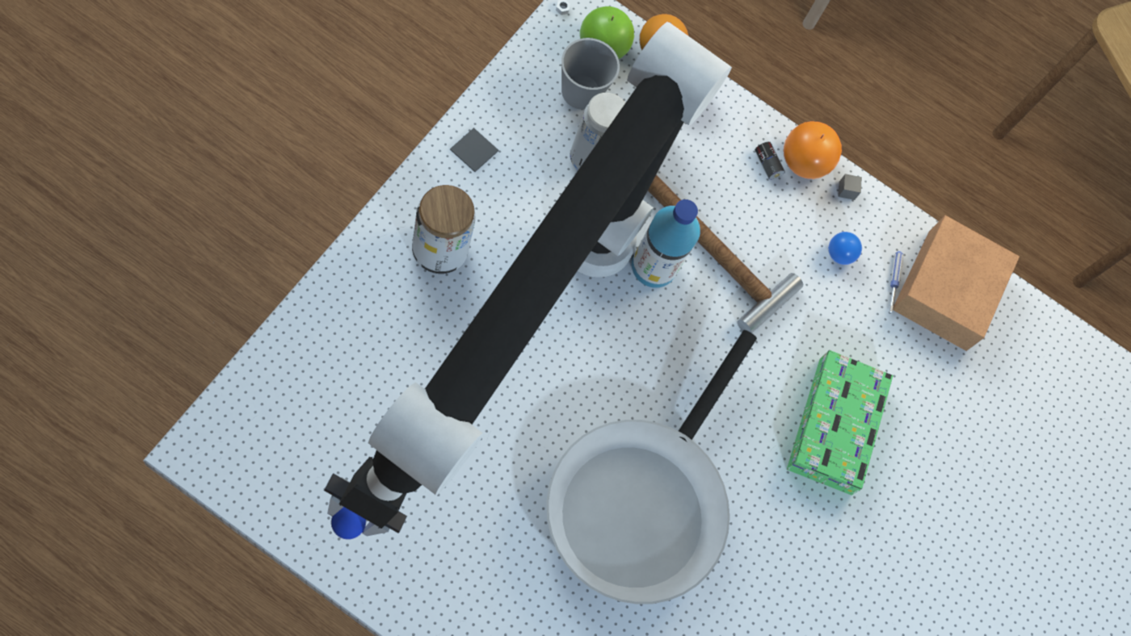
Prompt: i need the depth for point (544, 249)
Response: In this image, the depth of point (544, 249) is roughly 1.39 meters.

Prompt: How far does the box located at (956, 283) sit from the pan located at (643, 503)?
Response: The segment joining the pan located at (643, 503) and the box located at (956, 283) has a length of 0.55 meters.

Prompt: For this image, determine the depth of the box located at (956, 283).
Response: From the lens, the box located at (956, 283) is about 1.88 meters away.

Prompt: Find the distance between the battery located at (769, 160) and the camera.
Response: The distance from the camera to the battery located at (769, 160) comes out to 1.94 meters.

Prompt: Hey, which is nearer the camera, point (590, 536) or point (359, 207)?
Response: Looking at point (590, 536) and point (359, 207), the camera sits closer to point (590, 536).

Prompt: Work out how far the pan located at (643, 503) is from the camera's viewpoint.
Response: The pan located at (643, 503) sits 1.75 meters from the camera.

